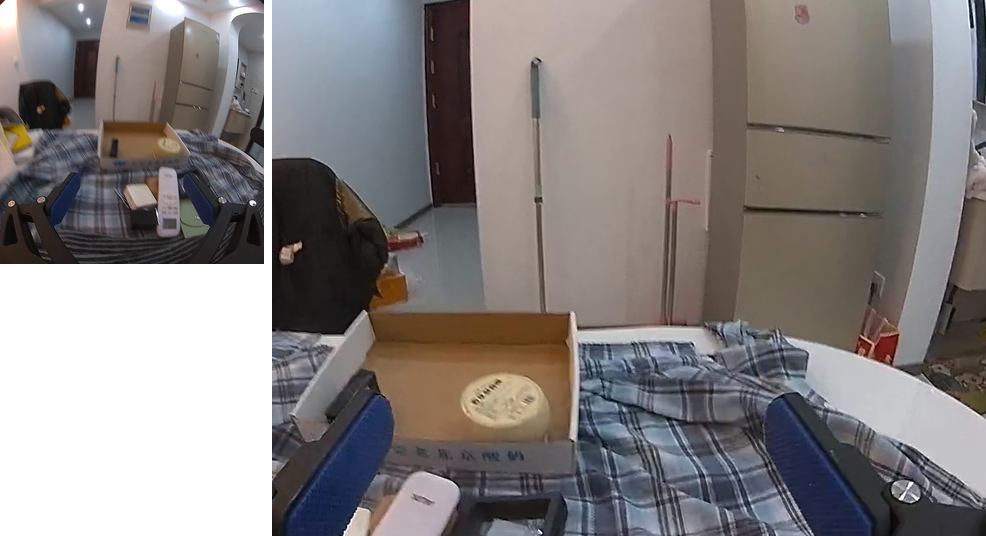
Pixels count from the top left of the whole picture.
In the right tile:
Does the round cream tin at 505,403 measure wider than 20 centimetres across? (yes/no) no
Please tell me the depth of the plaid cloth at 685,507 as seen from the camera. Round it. around 27 centimetres
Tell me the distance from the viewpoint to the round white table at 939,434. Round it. around 30 centimetres
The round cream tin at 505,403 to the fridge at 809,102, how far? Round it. around 123 centimetres
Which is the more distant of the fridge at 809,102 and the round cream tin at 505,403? the fridge
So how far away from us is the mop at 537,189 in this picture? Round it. around 172 centimetres
